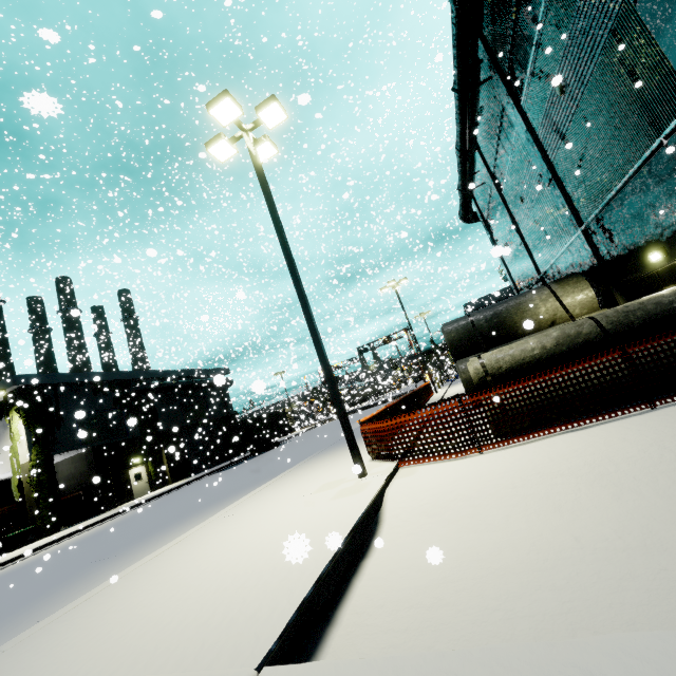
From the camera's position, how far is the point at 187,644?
10.9ft

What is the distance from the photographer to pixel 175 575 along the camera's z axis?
5547 mm

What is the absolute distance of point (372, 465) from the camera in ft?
28.4

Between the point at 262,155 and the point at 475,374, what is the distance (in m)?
8.97

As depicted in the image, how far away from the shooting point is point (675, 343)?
5797 millimetres

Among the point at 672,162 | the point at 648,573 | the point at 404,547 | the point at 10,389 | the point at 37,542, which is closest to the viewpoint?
the point at 648,573

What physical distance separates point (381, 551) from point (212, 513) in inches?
331

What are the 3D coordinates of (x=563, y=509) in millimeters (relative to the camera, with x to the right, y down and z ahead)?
(2802, 2132, 4199)

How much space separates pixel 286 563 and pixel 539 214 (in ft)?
62.9

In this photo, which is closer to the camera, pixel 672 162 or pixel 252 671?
pixel 252 671

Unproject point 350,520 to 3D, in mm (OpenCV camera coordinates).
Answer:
(187, 2803, 5199)

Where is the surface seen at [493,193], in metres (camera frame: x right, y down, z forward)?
(11.12, -10.29, 24.12)

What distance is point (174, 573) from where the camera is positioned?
5.67 m

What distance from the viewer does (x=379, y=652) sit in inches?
119

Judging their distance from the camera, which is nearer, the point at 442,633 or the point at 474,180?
the point at 442,633

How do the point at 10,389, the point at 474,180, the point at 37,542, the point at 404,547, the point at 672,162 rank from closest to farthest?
1. the point at 404,547
2. the point at 672,162
3. the point at 37,542
4. the point at 10,389
5. the point at 474,180

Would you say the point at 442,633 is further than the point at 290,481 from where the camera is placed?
No

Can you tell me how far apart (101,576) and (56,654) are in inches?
200

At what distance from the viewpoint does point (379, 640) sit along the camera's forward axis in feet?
10.4

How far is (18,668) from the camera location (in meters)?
4.17

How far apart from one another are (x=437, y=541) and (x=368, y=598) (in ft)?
4.16

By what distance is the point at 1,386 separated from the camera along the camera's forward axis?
22.7 m

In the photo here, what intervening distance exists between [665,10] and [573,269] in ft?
36.5
